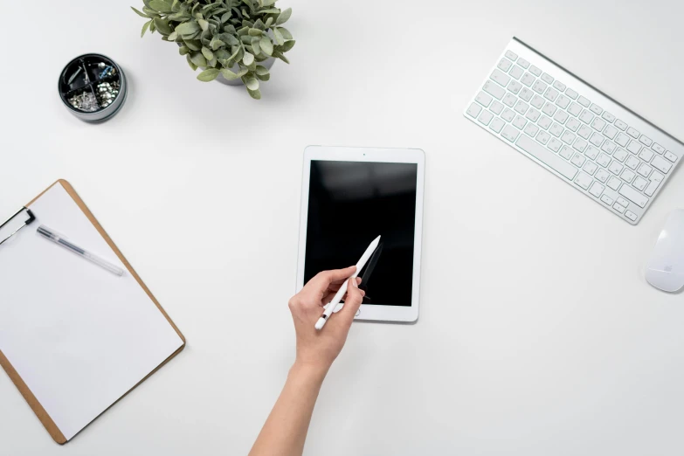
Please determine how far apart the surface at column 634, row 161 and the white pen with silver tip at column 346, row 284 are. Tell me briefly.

Somewhere around 45.4 centimetres.

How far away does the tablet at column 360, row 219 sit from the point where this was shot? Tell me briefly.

101.8 centimetres.

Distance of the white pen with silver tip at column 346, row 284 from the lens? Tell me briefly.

92.8 centimetres, roughly.

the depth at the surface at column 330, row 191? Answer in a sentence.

It's about 102.5 centimetres away.

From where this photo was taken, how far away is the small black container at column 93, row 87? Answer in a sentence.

Its depth is about 103.2 centimetres.

